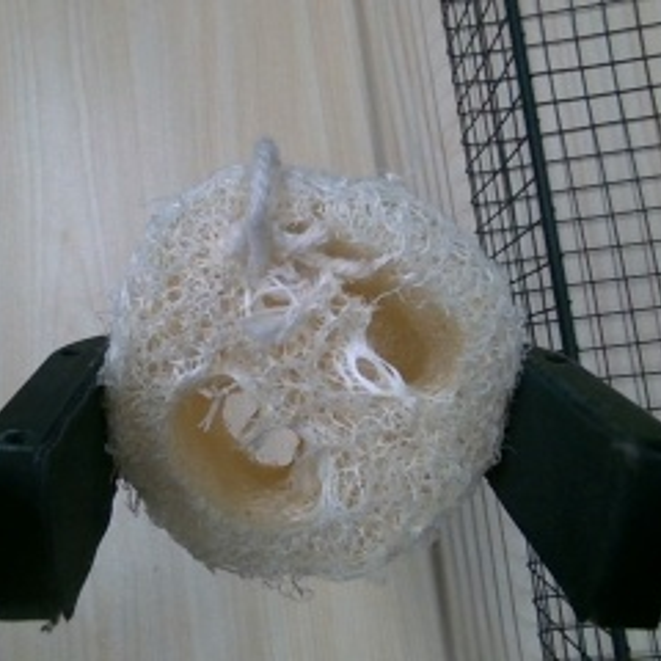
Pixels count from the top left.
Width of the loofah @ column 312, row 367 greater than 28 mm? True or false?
True
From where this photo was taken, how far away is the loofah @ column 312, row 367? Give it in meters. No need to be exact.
0.07 m
